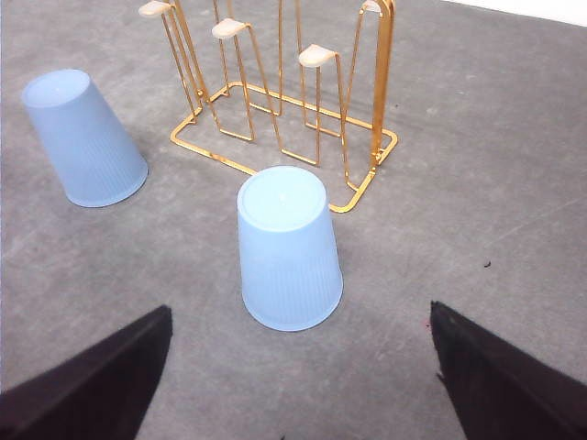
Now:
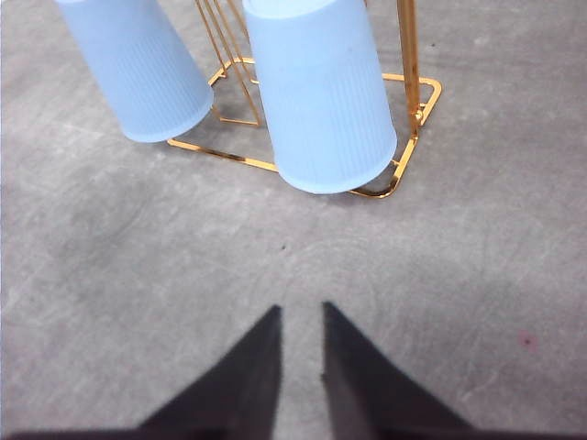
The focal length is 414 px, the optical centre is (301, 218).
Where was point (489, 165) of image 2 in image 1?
[422, 202]
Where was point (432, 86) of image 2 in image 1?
[391, 137]
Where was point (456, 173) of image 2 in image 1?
[398, 204]
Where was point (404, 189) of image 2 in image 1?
[359, 209]
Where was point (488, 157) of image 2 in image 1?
[422, 196]
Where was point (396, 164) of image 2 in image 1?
[356, 190]
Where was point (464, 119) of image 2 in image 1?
[410, 166]
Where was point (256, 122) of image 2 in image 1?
[250, 138]
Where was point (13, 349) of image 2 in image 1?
[15, 287]
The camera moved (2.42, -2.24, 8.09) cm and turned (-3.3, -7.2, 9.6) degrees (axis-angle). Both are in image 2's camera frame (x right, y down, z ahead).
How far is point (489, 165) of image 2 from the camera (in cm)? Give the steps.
Same point in image 1: (422, 202)
Lens distortion: small
With the camera's turn undone = (422, 202) rotated by (3.3, 7.2, -9.6) degrees = (475, 151)
Shift in x = 475 - 489 = -14 px
Pixels from centre = 475 - 301 = 174 px
Depth = (focal length * move right - pixels from centre * move ahead) / shift = (414 * 2.42 - 174 * 8.09) / (-14) = (1001.88 - 1407.66) / (-14) = -405.78 / (-14) = 29.0 cm
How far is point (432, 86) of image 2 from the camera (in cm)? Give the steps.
Same point in image 1: (391, 137)
Lens distortion: small
With the camera's turn undone = (391, 137) rotated by (3.3, 7.2, -9.6) degrees = (431, 90)
Shift in y = 90 - 86 = 4 px, too small to triangulate
Depth ~ 34.5 cm
